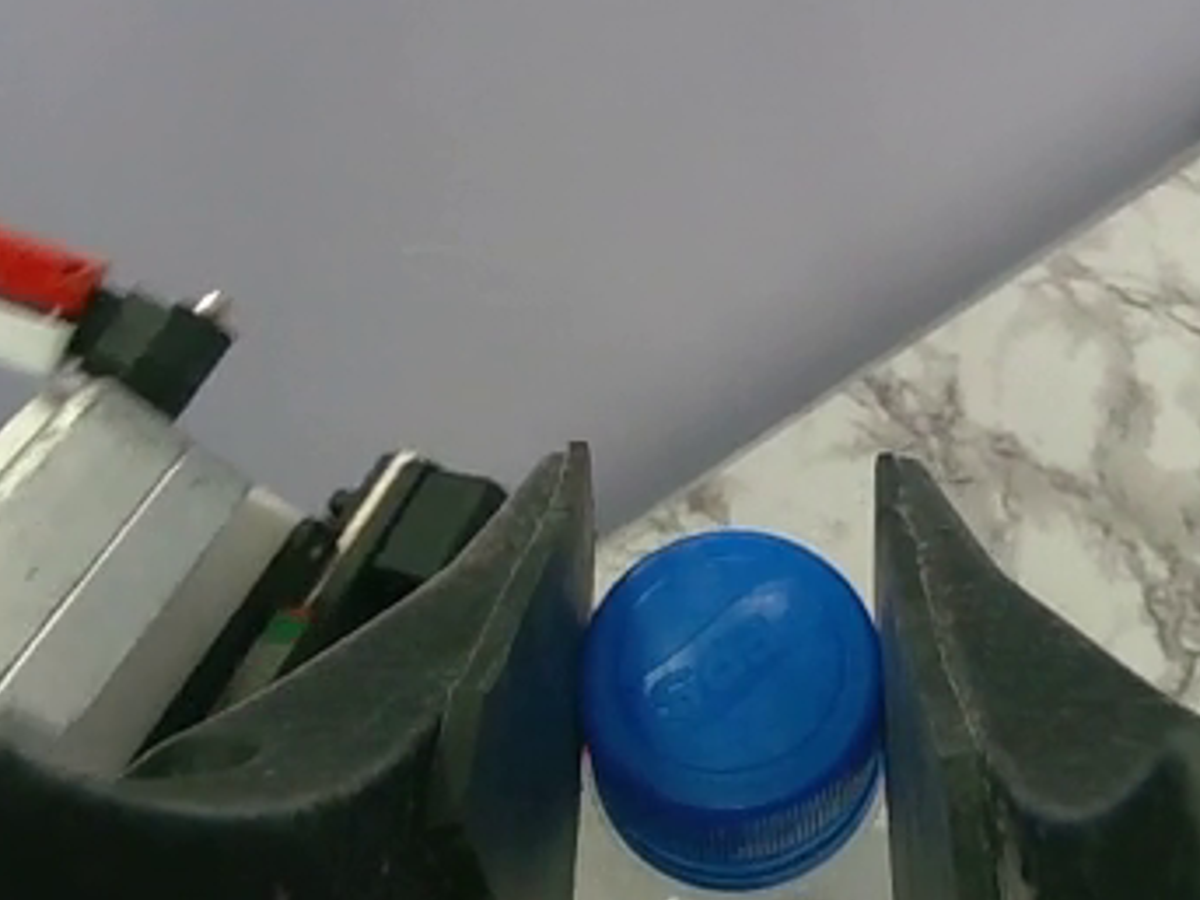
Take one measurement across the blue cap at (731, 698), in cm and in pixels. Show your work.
Actual span: about 3.2 cm
Opposite edges: (731, 530), (731, 887)
Span in the image = 887 - 530 = 357 px
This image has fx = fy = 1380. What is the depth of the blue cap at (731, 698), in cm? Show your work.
Depth = focal length * actual span / span in the image = 1380 * 3.2 / 357 = 12.4 cm
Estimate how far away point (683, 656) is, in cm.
12.5
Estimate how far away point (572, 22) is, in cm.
65.9
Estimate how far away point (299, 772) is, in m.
0.07
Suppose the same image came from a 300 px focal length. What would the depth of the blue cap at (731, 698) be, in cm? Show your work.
Depth = focal length * actual span / span in the image = 300 * 3.2 / 357 = 2.7 cm
